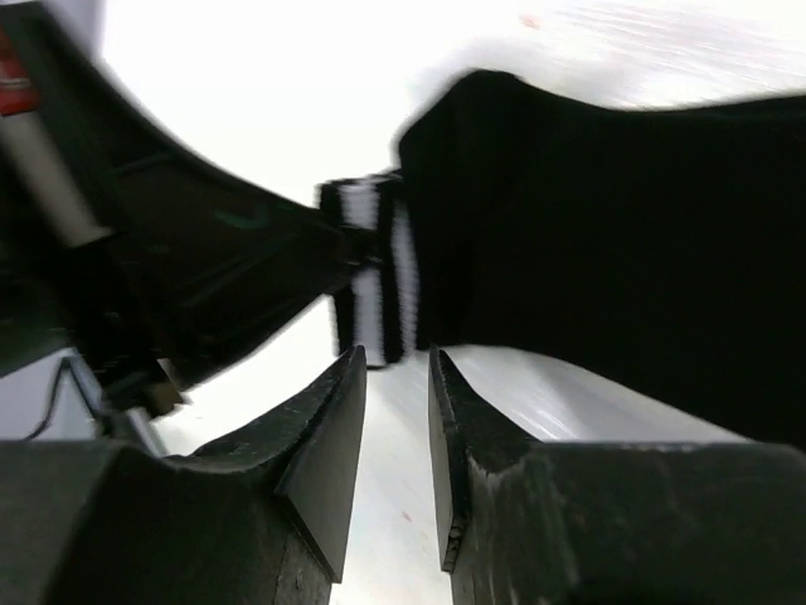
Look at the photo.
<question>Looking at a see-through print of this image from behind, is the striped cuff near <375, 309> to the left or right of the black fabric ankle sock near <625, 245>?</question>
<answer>right</answer>
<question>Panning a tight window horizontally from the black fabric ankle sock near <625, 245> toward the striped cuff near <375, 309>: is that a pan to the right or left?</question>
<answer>left</answer>
